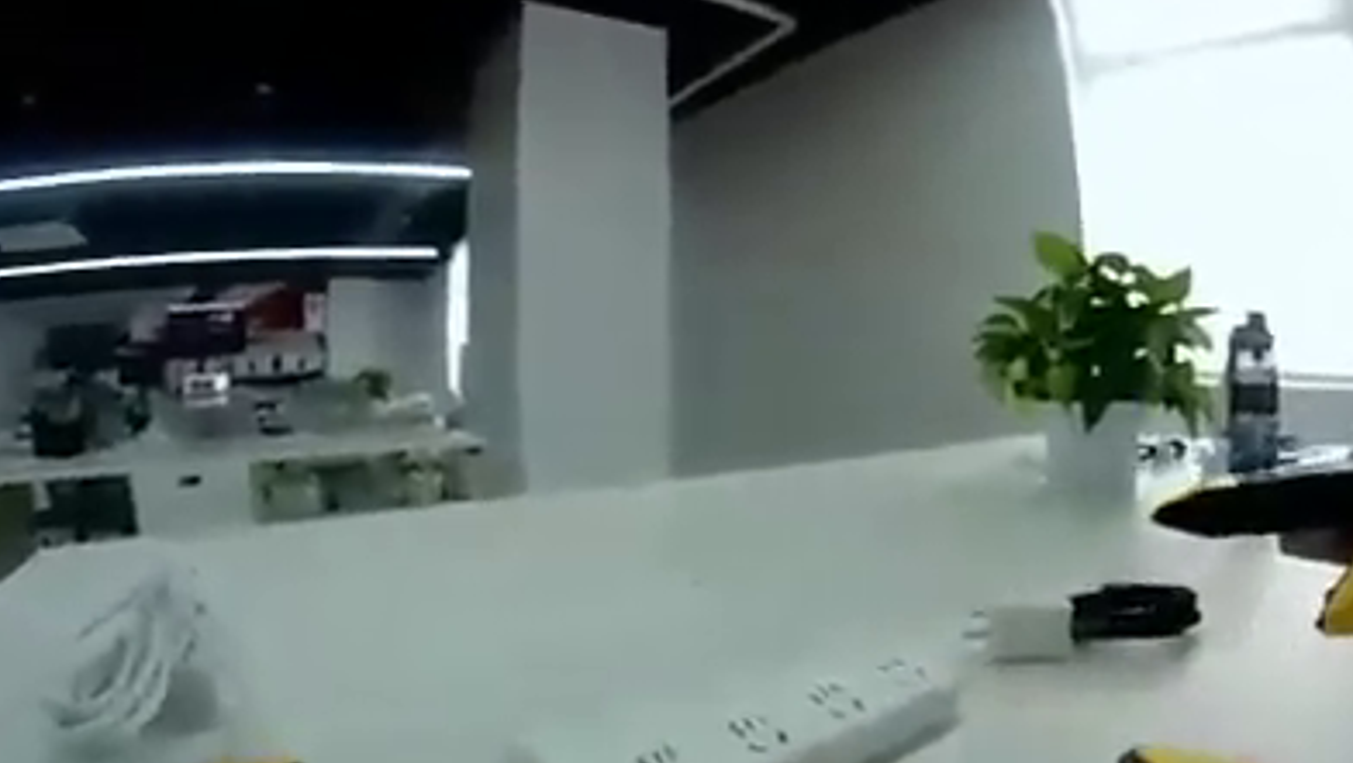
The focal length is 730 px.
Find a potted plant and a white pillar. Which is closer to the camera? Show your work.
Potted plant: pixel (1095, 346), depth ~ 86.4 cm
White pillar: pixel (567, 388), depth ~ 288.5 cm
Comparison: 86.4 < 288.5
Closer: potted plant
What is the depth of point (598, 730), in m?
0.280
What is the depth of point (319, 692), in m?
0.375
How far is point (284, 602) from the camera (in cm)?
54.2
